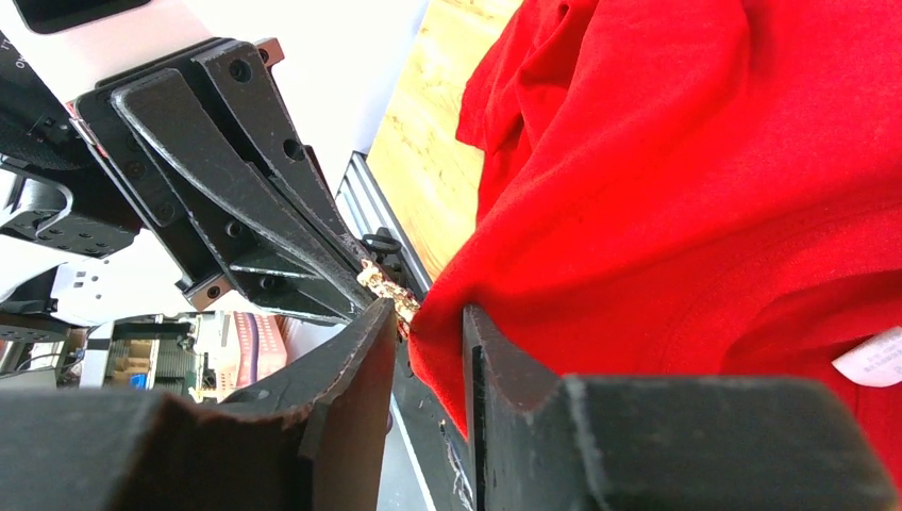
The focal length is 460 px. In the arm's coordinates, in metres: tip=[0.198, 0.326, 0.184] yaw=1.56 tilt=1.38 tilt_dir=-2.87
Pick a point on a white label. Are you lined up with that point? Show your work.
White label: pixel (869, 364)
Where the gripper would land, going straight down: (691, 348)
Offset right in the image ≈ 0.068 m
Offset up in the image ≈ -0.015 m
Image right, in the arm's axes = (cos(yaw), sin(yaw)) = (cos(1.56), sin(1.56)) = (0.011, 1.000)
Image up, in the arm's axes = (-sin(yaw), cos(yaw)) = (-1.000, 0.011)
Move = offset right * image right + offset up * image up = 0.068 * (0.011, 1.000) + (-0.015) * (-1.000, 0.011) = (0.016, 0.068) m
Goal = tip + move = (0.198, 0.326) + (0.016, 0.068) = (0.214, 0.394) m
Length of the move = sqrt(0.016^2 + 0.068^2) = 0.070 m
Lined up (within 0.02 m)? 0.070 >= 0.02, so no
